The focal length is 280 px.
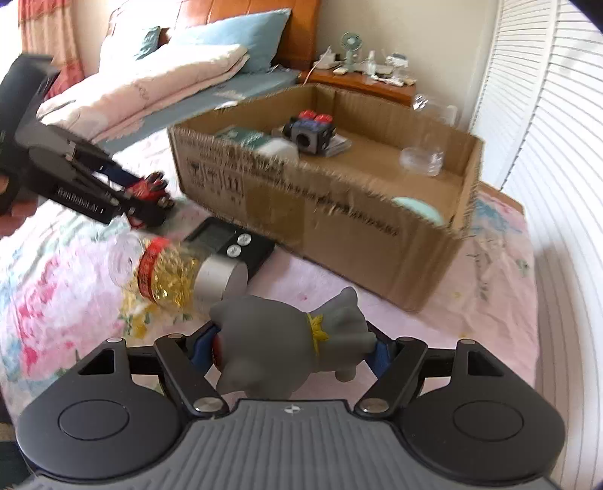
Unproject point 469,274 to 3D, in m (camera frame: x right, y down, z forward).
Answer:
(0.156, 0.015, 0.209)

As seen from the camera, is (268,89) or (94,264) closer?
(94,264)

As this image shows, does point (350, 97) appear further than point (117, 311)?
Yes

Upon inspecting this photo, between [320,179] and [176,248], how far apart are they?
0.318 ft

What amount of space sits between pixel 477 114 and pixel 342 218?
1386 millimetres

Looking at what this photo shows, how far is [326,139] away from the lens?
0.951 feet

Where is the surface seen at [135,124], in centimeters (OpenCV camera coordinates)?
(-44.6, -38.3, 64.9)

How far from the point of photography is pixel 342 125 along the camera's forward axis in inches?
14.68

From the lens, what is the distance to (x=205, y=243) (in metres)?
0.216

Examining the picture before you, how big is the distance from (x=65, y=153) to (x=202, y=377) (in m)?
0.219

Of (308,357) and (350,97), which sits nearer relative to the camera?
(308,357)

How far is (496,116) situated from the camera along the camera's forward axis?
72.7 centimetres

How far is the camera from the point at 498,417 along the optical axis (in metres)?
0.043

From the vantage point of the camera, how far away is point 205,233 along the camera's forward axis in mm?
224

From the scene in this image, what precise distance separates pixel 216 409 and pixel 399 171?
1.025 ft

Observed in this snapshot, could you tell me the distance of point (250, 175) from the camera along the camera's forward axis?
192 millimetres

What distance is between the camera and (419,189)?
0.893 feet

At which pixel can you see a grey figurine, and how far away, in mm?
[286,346], 104 mm
